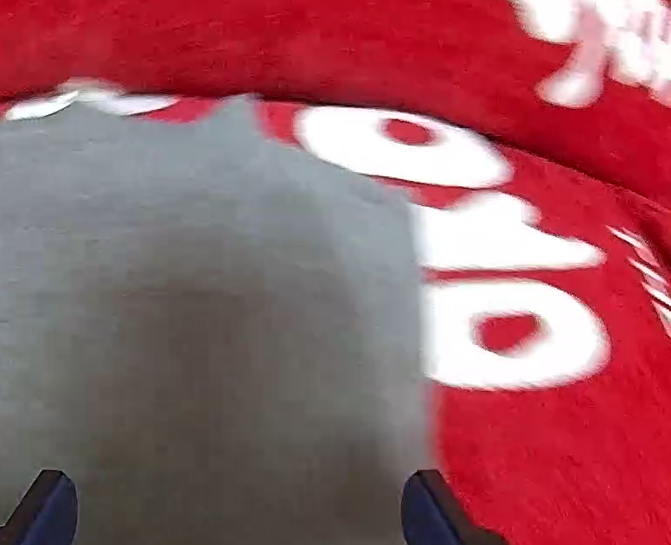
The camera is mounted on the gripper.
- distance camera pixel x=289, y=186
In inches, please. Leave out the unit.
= 9.6
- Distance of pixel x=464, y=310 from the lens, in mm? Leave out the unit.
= 238
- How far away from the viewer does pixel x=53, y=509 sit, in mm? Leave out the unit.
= 87
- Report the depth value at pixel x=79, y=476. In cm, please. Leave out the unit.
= 14.1
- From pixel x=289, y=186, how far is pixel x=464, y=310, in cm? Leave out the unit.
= 9.8
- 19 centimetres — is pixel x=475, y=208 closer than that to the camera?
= no
